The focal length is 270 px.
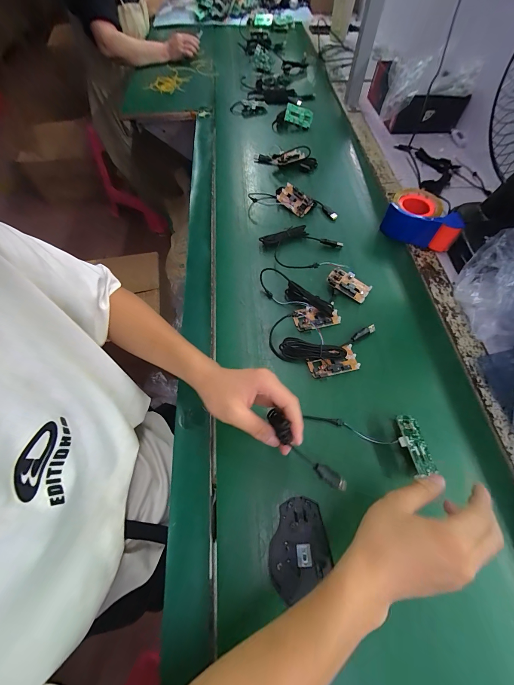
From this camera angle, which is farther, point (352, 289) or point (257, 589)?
point (352, 289)

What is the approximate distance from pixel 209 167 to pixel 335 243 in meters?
0.44

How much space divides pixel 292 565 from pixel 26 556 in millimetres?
264

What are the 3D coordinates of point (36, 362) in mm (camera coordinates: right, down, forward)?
(-197, 18, 244)

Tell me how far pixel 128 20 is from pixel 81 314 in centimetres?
166.2

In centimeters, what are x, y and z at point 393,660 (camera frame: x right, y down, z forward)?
(16.1, 37.6, 32.2)

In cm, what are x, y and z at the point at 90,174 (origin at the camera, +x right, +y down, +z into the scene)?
(-106.9, -107.7, 174.7)

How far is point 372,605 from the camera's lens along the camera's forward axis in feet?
0.74

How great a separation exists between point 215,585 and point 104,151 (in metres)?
2.05

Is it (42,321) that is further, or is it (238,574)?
(238,574)

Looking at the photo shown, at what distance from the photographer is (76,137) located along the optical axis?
1633 millimetres

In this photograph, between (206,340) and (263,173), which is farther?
(263,173)

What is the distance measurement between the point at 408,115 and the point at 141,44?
113.5 cm

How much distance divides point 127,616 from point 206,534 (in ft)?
0.81

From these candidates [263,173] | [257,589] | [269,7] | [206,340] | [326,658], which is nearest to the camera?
[326,658]

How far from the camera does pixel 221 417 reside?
315mm

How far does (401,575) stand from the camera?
22.8cm

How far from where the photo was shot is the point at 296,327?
485 mm

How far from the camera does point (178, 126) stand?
3.118 ft

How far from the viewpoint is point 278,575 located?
0.32 metres

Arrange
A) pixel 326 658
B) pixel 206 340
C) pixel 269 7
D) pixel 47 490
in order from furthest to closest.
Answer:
pixel 269 7 → pixel 206 340 → pixel 47 490 → pixel 326 658

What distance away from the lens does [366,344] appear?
18.43 inches

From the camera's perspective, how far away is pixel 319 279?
0.53 m
